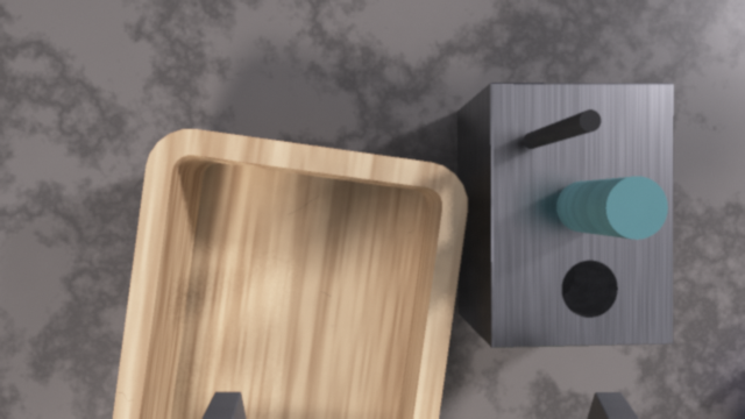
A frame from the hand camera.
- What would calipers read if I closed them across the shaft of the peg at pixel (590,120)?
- 5 millimeters.
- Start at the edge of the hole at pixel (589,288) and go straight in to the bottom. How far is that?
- 29 millimeters.
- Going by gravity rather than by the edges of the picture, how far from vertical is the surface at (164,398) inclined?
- 0°.
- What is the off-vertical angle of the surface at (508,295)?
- 90°.
